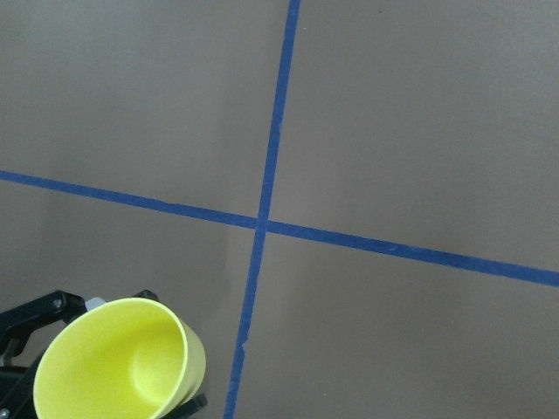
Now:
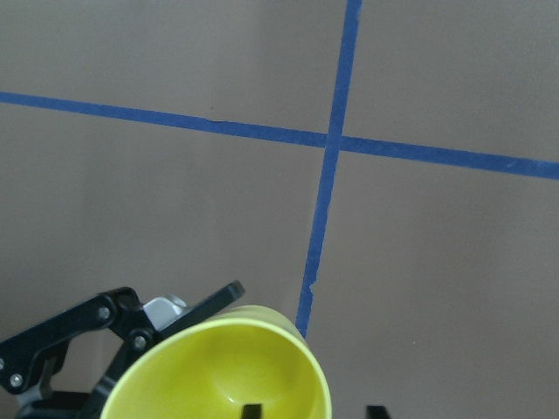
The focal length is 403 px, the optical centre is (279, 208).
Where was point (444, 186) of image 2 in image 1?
[345, 264]
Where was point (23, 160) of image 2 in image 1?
[6, 228]
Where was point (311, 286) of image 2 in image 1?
[243, 345]
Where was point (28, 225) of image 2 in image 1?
[6, 285]
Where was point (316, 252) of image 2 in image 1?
[247, 315]
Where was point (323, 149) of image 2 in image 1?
[254, 230]
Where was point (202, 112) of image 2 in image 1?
[159, 195]
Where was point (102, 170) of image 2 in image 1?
[74, 240]
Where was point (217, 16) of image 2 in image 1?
[173, 120]
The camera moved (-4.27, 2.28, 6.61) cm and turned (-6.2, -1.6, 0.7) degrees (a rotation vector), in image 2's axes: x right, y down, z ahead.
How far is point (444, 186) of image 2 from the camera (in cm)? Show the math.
Match in image 1: (345, 264)
Lens distortion: small
Corrected for the turn = (345, 264) rotated by (6.2, 1.6, -0.7) degrees = (356, 219)
Shift in x = 356 - 444 = -88 px
Pixels from centre = 356 - 279 = 77 px
Depth = (focal length × move right - pixels from centre × move ahead) / shift = (403 × (-4.27) - 77 × 6.61) / (-88) = (-1720.81 - 508.97) / (-88) = -2229.78 / (-88) = 25.3 cm
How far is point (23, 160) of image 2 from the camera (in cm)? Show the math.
Match in image 1: (6, 228)
Lens distortion: small
Corrected for the turn = (6, 228) rotated by (6.2, 1.6, -0.7) degrees = (22, 188)
Shift in y = 188 - 160 = 28 px
Pixels from centre = 188 - 208 = -20 px
Depth = (focal length × move down - pixels from centre × move ahead) / shift = (403 × 2.28 - (-20) × 6.61) / 28 = (918.84 - (-132.2)) / 28 = 1051.04 / 28 = 37.5 cm
